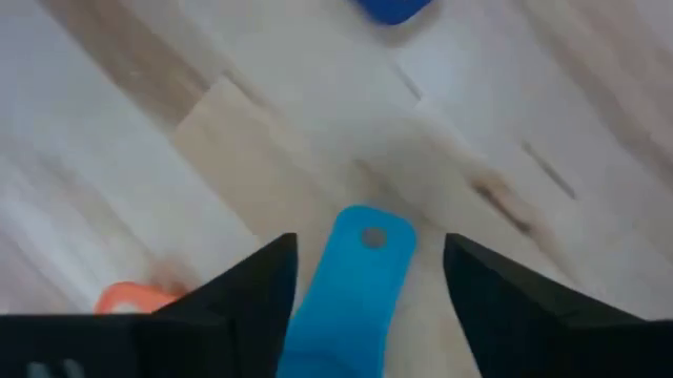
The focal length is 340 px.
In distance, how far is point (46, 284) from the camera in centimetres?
16.4

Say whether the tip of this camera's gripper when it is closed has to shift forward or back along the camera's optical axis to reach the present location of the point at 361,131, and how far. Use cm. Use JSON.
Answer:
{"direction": "forward", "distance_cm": 1.9}

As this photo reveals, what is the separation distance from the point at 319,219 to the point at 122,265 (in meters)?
0.096

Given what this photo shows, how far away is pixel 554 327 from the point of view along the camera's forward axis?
5.9 centimetres

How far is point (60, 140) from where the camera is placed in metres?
0.151

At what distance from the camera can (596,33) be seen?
0.361 ft

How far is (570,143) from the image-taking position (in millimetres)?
116

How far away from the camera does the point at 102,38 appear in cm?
14.1

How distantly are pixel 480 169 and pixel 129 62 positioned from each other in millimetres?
146

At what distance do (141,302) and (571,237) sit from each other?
0.173 meters

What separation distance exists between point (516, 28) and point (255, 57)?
3.69 inches

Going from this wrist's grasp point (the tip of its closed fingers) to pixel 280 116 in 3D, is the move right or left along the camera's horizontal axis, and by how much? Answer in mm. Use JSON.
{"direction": "left", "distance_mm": 34}

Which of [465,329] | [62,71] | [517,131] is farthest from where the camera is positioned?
[62,71]

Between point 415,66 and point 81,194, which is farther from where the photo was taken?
point 81,194

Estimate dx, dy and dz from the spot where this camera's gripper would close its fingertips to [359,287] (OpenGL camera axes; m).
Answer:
(-0.004, -0.015, -0.011)

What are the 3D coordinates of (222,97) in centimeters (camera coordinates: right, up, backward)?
(-4.7, 3.8, -13.5)

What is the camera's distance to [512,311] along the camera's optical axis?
0.232 ft

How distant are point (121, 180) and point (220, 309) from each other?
119 mm

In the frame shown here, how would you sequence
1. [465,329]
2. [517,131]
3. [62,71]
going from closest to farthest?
1. [465,329]
2. [517,131]
3. [62,71]

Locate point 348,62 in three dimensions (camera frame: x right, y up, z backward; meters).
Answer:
(0.003, 0.048, -0.125)

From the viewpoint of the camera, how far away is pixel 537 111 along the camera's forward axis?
0.116 m

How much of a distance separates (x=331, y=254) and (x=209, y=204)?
0.059 metres

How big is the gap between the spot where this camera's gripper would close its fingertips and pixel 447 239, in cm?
2.3

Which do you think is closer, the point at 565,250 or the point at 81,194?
the point at 565,250

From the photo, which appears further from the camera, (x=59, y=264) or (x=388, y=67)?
(x=59, y=264)

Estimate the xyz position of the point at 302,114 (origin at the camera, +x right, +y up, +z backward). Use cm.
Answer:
(-1.5, 3.0, -13.1)

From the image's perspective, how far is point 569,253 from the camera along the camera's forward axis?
121 millimetres
